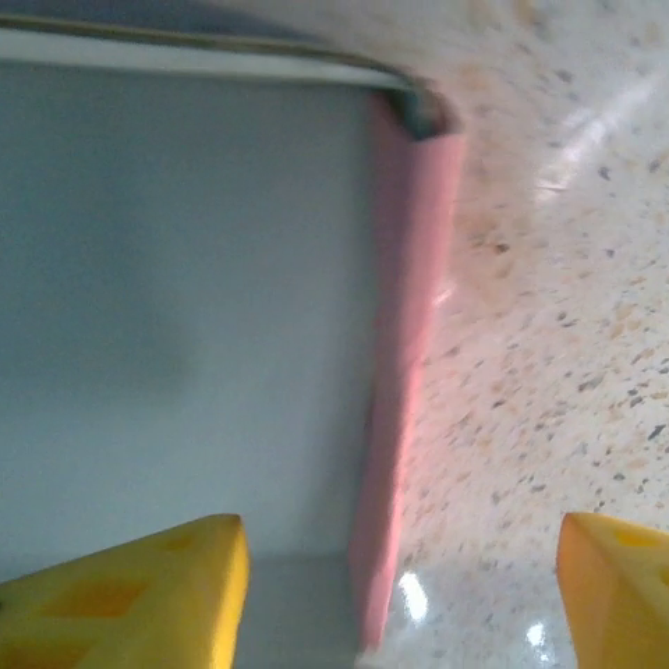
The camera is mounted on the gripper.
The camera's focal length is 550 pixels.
(1) Tell me how far the end effector's fingertips are from the pink strip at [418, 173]. In centimetres, please.
Solution: The pink strip is 6 cm away.
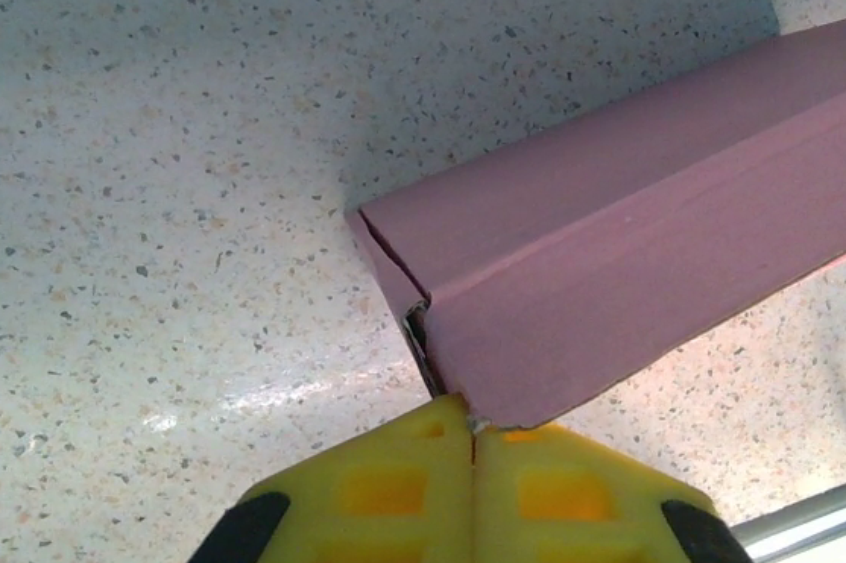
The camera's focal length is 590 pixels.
(2) Tell me how far the end effector's fingertips are from the box at [549, 264]. In centimetres, please.
Solution: The box at [549, 264] is 3 cm away.
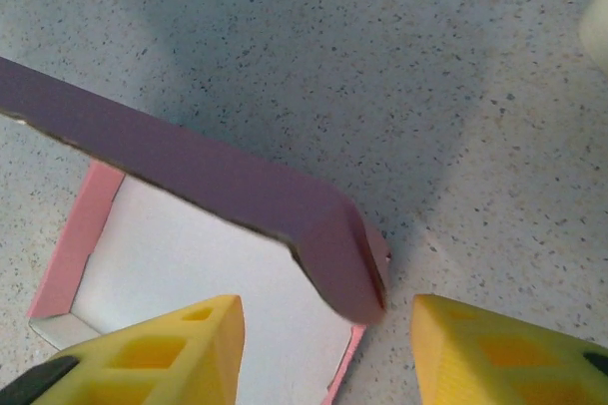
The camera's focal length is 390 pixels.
(3) Tell me how far the end effector's fingertips are from the paper box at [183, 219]. In centimetres, please.
Solution: The paper box is 19 cm away.
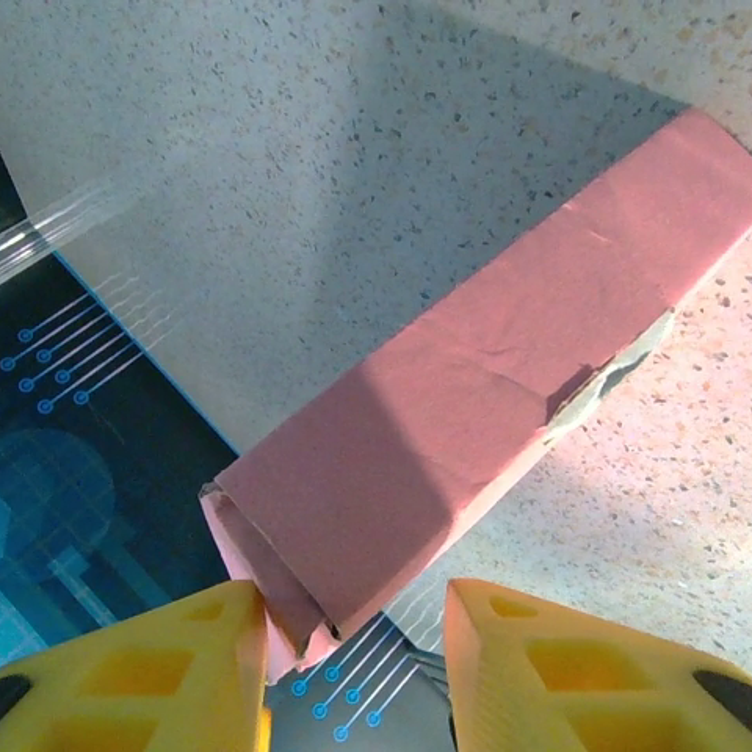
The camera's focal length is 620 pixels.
(4) Tell me how far the end effector's fingertips are from the paper box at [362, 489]. In centimetres, please.
Solution: The paper box is 2 cm away.
